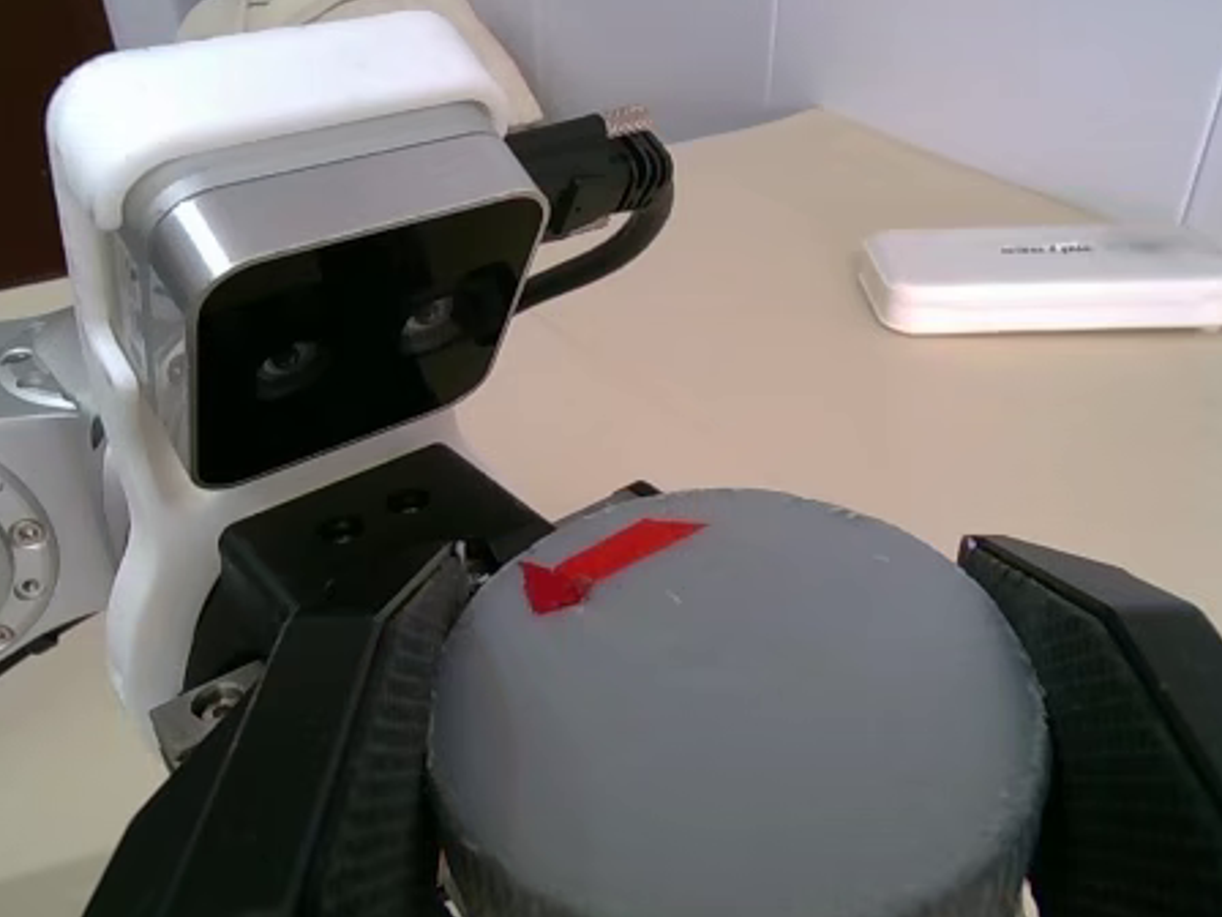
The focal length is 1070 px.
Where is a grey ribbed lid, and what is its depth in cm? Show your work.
Position in the image: (732, 724)
Opposite edges: (432, 760), (1046, 760)
Size in the image = 1046 − 432 = 614 px
Real size ≈ 4.5 cm
Distance from the camera = focal length × real size ÷ size in the image = 1070 × 4.5 ÷ 614 = 7.8 cm
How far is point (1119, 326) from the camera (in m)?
0.532
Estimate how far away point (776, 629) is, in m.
0.085
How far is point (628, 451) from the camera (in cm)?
44.9
